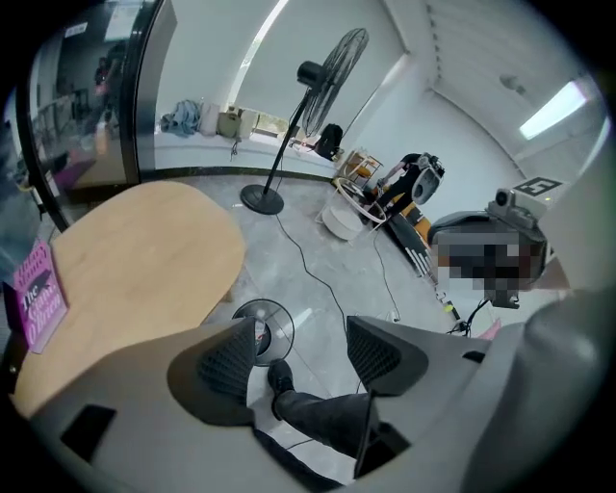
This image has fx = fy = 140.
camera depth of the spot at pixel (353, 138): 6.0 ft
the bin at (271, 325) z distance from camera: 2.3 ft
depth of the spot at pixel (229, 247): 1.2 ft
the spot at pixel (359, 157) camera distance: 6.7 ft
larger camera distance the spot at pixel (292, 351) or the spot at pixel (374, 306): the spot at pixel (374, 306)
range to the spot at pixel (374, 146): 7.1 ft
